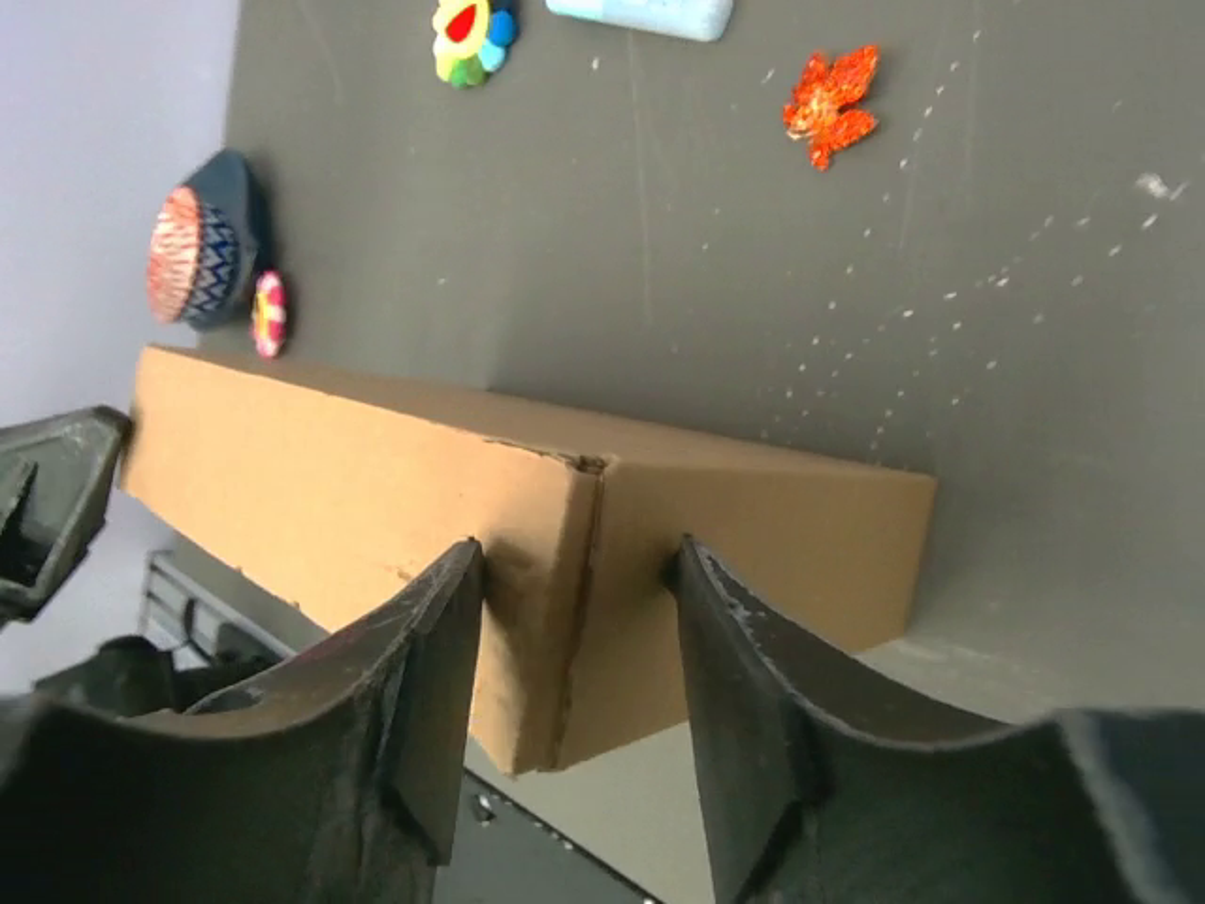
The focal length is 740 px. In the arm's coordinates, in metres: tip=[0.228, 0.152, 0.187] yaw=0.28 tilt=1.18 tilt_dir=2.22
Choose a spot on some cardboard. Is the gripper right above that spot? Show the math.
Cardboard: pixel (324, 479)
Spot straight below the gripper: (583, 558)
Error right in the image ≈ -0.074 m
Error up in the image ≈ 0.020 m
Image right, in the arm's axes = (cos(yaw), sin(yaw)) = (cos(0.28), sin(0.28)) = (0.961, 0.276)
Image up, in the arm's axes = (-sin(yaw), cos(yaw)) = (-0.276, 0.961)
Move = error right · image right + error up · image up = -0.074 · (0.961, 0.276) + 0.020 · (-0.276, 0.961) = (-0.077, -0.001) m
New position = tip + move = (0.228, 0.152) + (-0.077, -0.001) = (0.151, 0.151) m
Length of the move = √((-0.077)² + (-0.001)²) = 0.077 m
Lined up (within 0.02 m)? 0.077 ≥ 0.02, so no
